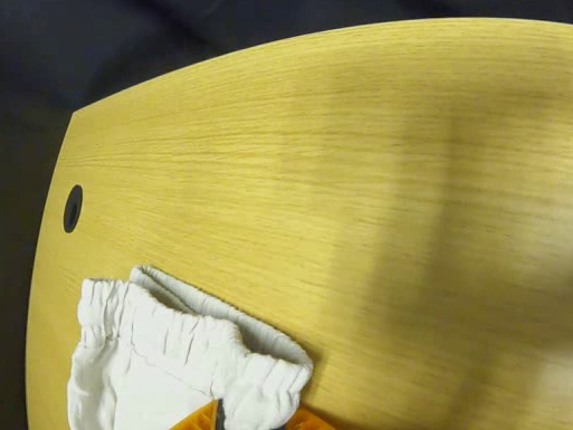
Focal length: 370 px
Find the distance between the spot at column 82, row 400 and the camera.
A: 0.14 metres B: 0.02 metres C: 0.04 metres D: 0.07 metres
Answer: A
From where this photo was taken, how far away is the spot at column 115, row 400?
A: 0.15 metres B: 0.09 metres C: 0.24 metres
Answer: A
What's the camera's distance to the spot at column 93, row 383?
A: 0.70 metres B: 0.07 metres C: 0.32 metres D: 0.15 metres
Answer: D
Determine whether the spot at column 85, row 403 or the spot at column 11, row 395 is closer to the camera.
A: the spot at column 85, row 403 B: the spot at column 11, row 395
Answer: A
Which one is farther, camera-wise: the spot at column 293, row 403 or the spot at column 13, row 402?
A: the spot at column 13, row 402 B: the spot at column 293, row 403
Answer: A
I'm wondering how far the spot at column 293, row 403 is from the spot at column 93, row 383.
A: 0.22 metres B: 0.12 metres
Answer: B
